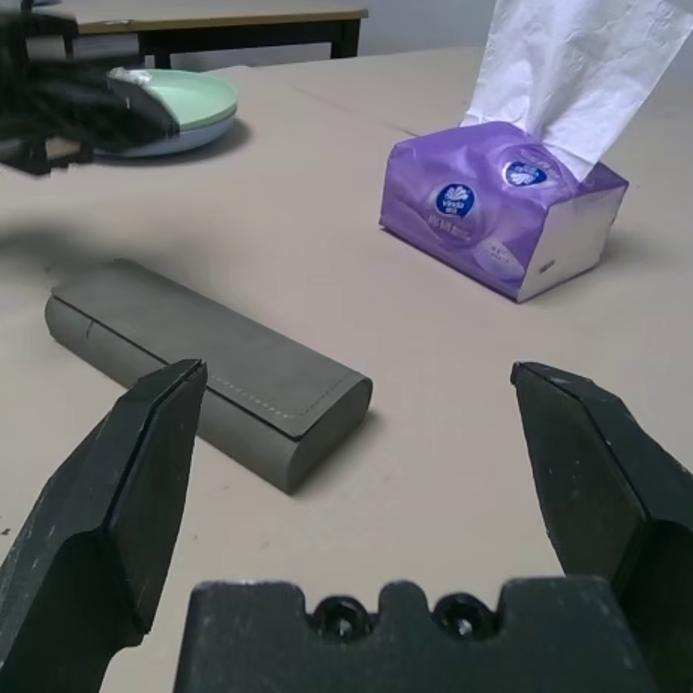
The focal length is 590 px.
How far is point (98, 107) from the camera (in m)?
0.260
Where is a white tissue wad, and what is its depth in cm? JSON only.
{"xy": [579, 48], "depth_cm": 34.0}
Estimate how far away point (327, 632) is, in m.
0.060
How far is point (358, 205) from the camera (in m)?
0.457
